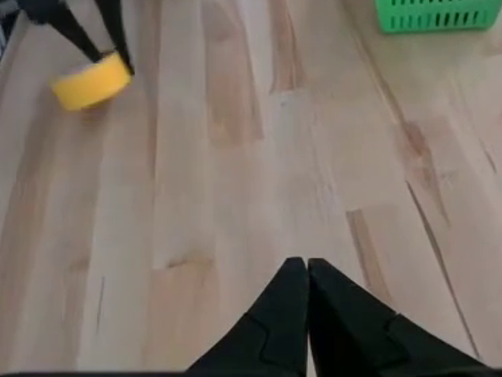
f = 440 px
[request] To tow the tape roll toward the nearer side edge of the picture, do you pull it right?
A) no B) yes
[reply] A
[request] If you push the tape roll toward the centre of the photo, on which side of it are you, left or right?
A) left B) right
[reply] A
